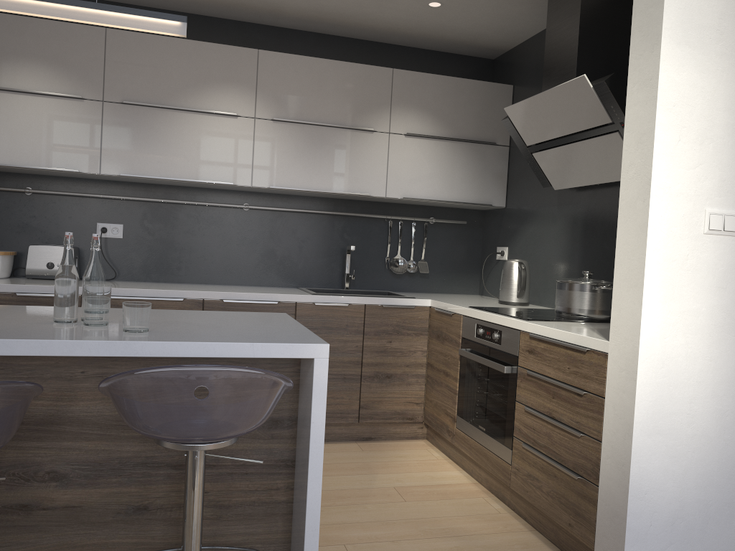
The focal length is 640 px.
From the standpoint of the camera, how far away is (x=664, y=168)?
2022 mm

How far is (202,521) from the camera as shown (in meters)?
1.62

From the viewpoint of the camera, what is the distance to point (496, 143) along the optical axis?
412cm

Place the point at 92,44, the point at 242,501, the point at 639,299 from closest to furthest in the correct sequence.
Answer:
the point at 242,501, the point at 639,299, the point at 92,44

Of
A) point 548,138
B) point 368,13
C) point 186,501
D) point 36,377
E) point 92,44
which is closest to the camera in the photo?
point 186,501

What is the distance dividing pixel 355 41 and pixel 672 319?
9.49 ft

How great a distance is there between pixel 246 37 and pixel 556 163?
2.07 m

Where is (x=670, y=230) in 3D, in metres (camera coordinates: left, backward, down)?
(-0.97, -2.04, -0.14)

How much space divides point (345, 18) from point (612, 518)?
3.05m

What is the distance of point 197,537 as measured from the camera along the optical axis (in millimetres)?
1611

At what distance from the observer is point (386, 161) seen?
3934mm

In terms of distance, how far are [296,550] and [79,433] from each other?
705mm

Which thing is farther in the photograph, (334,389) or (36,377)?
(334,389)

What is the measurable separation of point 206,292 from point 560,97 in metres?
2.03

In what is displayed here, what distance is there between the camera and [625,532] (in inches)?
80.8

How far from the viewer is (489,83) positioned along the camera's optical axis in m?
4.09

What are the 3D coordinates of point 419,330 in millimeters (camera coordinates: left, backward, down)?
(-306, -3749, 323)

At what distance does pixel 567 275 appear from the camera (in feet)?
11.4

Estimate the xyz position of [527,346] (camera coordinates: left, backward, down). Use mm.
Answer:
(-674, -2687, 302)

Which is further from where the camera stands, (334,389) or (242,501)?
(334,389)

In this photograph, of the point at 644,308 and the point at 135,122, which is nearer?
the point at 644,308

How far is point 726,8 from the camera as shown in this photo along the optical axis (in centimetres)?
205

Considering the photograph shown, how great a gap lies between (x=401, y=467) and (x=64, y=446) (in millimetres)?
1921
